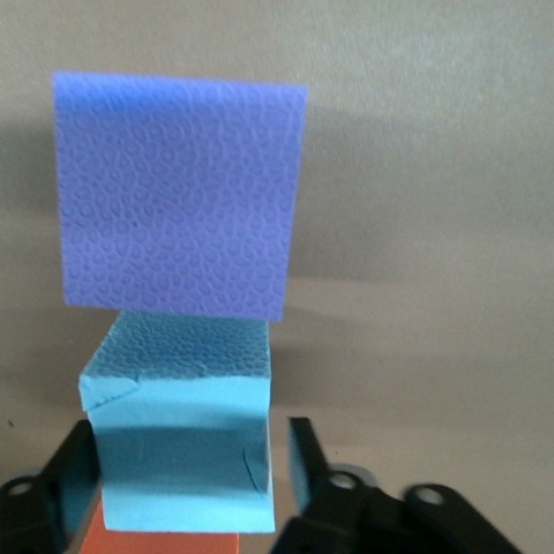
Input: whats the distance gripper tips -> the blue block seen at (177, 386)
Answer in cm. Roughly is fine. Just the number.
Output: 5
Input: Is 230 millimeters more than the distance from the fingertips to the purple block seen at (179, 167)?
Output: yes
